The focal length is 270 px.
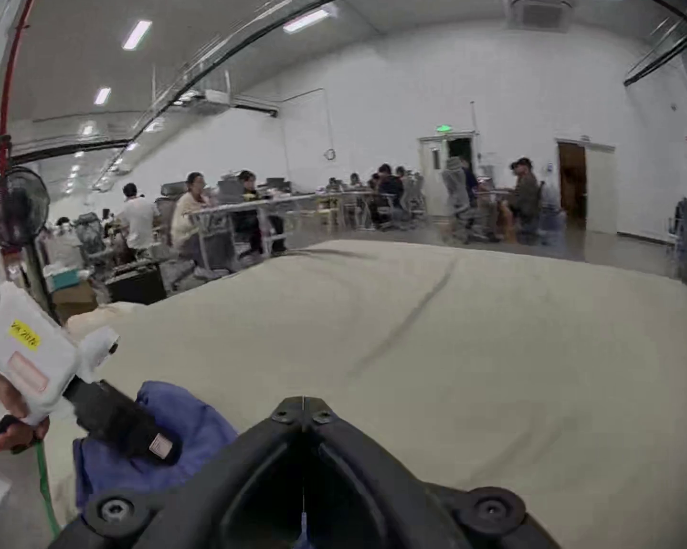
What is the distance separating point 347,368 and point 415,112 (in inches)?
292.19

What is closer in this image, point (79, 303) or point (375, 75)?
point (79, 303)

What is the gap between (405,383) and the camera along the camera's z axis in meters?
0.376

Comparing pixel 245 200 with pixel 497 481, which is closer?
pixel 497 481

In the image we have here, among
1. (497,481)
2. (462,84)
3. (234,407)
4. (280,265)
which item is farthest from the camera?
(462,84)

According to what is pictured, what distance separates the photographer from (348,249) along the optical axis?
122.0 centimetres

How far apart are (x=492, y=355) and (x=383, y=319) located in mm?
239

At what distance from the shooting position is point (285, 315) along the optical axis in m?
0.617

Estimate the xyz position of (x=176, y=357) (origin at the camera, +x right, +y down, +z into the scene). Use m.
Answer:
(-0.323, 0.164, 0.445)

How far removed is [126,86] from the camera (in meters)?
5.006

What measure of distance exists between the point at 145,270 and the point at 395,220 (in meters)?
4.217

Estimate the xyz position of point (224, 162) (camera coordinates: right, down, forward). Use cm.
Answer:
(-455.6, -445.8, 937.1)

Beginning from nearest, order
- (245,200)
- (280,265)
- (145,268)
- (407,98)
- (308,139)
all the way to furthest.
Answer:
(280,265), (145,268), (245,200), (407,98), (308,139)

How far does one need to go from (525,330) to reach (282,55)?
29.952 ft

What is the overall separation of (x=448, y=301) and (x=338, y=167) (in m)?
7.782

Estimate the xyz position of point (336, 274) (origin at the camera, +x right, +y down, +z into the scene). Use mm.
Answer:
(-21, -2, 890)

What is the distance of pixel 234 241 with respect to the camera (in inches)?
101.54

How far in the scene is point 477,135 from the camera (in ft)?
18.355

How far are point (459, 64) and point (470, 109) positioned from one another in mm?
1262

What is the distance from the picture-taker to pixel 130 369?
394mm

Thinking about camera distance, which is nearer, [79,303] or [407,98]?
[79,303]

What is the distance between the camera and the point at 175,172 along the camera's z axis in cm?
867.2

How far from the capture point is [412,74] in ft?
18.971
